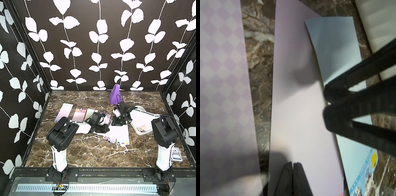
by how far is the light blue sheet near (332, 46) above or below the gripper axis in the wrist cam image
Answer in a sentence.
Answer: Nudge it 68 millimeters up.
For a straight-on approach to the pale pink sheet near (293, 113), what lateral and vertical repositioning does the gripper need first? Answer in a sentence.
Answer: I'd say 2 millimeters to the right and 30 millimeters up.
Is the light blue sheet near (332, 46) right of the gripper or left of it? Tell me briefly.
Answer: Right, judging by the image.
